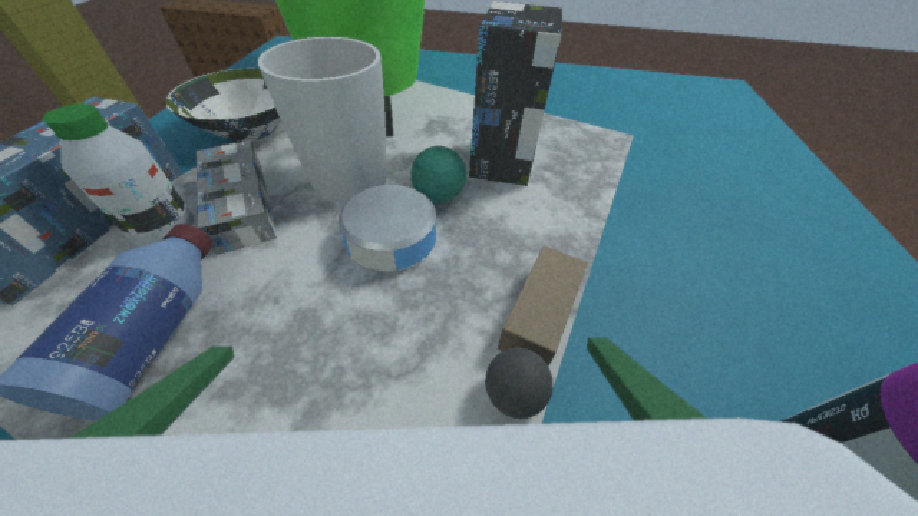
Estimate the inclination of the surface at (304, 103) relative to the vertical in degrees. about 2 degrees
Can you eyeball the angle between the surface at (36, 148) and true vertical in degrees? about 89 degrees
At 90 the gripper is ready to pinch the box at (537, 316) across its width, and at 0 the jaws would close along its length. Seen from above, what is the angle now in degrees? about 61 degrees
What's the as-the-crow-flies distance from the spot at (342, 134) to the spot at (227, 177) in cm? about 13 centimeters
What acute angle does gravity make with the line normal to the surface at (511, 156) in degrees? about 90 degrees
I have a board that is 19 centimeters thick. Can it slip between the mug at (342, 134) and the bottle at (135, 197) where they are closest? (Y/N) N
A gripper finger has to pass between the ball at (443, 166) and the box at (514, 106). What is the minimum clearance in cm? about 2 centimeters
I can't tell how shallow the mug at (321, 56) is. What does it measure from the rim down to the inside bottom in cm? about 12 centimeters
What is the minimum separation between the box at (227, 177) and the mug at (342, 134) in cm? about 4 centimeters
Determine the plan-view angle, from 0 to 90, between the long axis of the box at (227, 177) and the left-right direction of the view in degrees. about 64 degrees
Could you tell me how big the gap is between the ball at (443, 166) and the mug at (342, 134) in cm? about 3 centimeters
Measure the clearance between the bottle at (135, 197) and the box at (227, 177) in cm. about 2 centimeters
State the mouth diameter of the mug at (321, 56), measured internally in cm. about 9 centimeters
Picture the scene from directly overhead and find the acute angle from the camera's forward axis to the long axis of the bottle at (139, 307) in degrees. about 2 degrees
